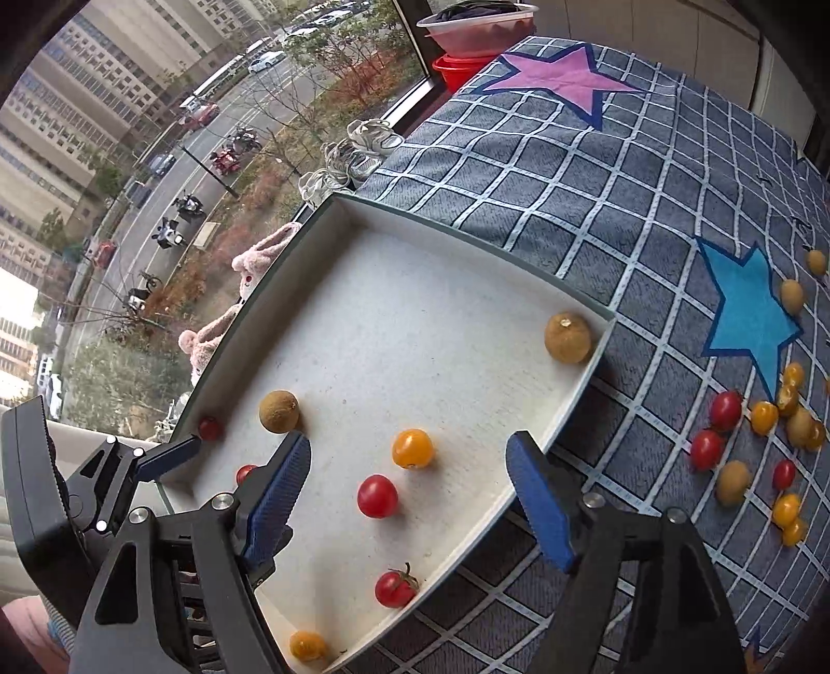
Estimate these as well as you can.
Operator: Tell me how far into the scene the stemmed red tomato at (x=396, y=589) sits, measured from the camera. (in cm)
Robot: 13.5cm
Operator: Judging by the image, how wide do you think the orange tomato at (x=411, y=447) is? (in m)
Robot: 0.023m
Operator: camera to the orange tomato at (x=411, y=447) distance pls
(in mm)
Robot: 157mm
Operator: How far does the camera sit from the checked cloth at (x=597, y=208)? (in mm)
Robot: 178mm
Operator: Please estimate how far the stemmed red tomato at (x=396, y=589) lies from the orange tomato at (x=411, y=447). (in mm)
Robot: 80mm
